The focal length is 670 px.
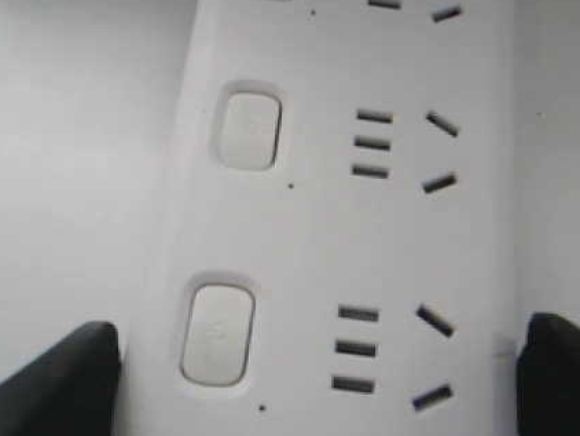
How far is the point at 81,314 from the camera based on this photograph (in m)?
0.15

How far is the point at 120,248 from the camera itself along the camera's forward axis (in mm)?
156

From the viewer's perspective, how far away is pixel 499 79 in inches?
5.19

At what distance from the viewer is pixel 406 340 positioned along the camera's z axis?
0.11 meters

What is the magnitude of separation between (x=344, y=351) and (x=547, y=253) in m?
0.07

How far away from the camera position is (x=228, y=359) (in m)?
0.11

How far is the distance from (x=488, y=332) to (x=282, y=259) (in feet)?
0.12

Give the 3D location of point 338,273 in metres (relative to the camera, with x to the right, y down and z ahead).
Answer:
(0.008, 0.009, 0.114)

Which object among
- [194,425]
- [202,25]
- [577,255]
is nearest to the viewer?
[194,425]

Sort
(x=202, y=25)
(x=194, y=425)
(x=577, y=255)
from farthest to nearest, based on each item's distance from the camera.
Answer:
1. (x=577, y=255)
2. (x=202, y=25)
3. (x=194, y=425)

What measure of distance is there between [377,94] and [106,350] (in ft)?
0.22

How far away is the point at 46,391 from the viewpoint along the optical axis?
0.303ft

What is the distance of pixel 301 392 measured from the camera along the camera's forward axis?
0.11 meters

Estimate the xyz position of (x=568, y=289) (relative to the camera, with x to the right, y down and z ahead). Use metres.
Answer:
(0.066, 0.017, 0.158)

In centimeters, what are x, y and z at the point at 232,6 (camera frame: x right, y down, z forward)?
(-1.1, -4.2, 13.4)

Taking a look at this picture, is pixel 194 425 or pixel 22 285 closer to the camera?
pixel 194 425

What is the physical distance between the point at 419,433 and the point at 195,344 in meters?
0.04

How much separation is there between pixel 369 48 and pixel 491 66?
2.4cm

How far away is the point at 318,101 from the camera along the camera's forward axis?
126mm

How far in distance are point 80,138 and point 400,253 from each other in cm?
8.9

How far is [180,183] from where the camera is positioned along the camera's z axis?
120mm

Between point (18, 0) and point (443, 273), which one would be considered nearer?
point (443, 273)
